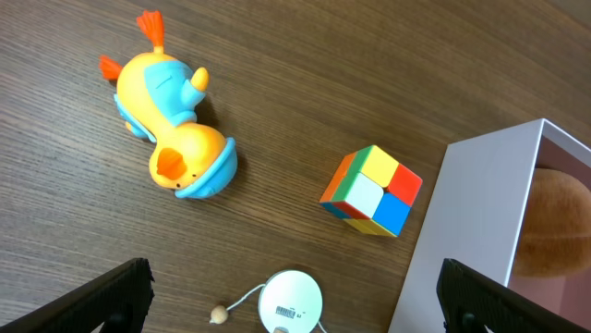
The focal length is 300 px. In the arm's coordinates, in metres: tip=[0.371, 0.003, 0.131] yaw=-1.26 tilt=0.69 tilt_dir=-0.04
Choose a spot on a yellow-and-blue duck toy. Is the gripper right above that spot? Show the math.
Yellow-and-blue duck toy: at (161, 89)
Where the gripper would land: (242, 242)
Offset right in the picture ≈ -0.061 m
Offset up in the picture ≈ 0.096 m
Picture right, in the arm's axes = (cos(yaw), sin(yaw)) = (cos(-1.26), sin(-1.26)) = (0.306, -0.952)
Picture up, in the arm's axes = (-sin(yaw), cos(yaw)) = (0.952, 0.306)
Move = offset right · picture right + offset up · picture up = -0.061 · (0.306, -0.952) + 0.096 · (0.952, 0.306) = (0.073, 0.087) m
Target = tip + move = (0.371, 0.003) + (0.073, 0.087) = (0.444, 0.090) m
Distance to move = √(0.073² + 0.087²) = 0.114 m
Lined up (within 0.02 m)? 0.114 ≥ 0.02, so no
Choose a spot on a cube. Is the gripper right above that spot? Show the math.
Cube: at (374, 186)
Where the gripper would land: (242, 242)
Offset right in the picture ≈ 0.087 m
Offset up in the picture ≈ 0.042 m
Picture right, in the arm's axes = (cos(yaw), sin(yaw)) = (cos(-1.26), sin(-1.26)) = (0.306, -0.952)
Picture up, in the arm's axes = (-sin(yaw), cos(yaw)) = (0.952, 0.306)
Move = offset right · picture right + offset up · picture up = 0.087 · (0.306, -0.952) + 0.042 · (0.952, 0.306) = (0.067, -0.070) m
Target = tip + move = (0.371, 0.003) + (0.067, -0.070) = (0.438, -0.067) m
Distance to move = √(0.067² + (-0.070)²) = 0.097 m
Lined up (within 0.02 m)? 0.097 ≥ 0.02, so no
